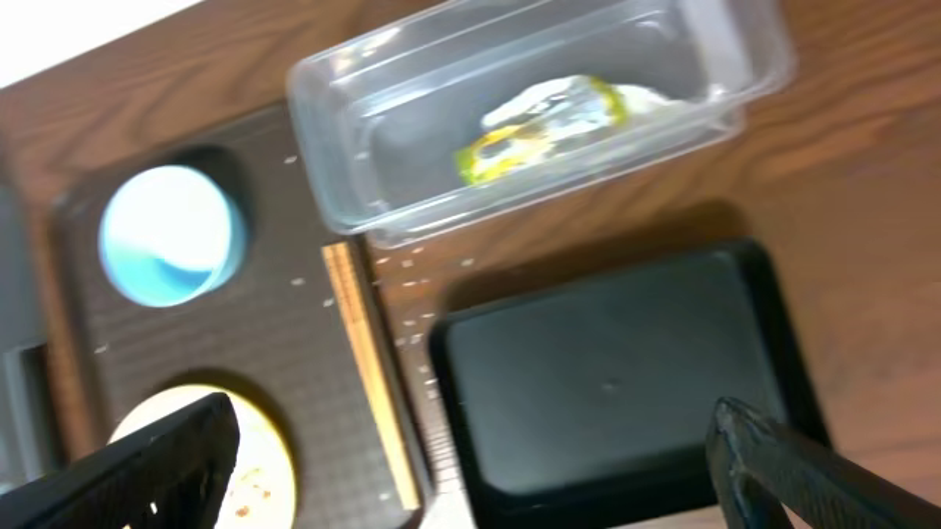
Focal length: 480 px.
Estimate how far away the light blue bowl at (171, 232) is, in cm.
41.4
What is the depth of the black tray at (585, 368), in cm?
37.0
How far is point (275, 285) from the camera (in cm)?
43.7
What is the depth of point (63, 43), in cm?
46.7
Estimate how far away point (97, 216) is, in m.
0.47
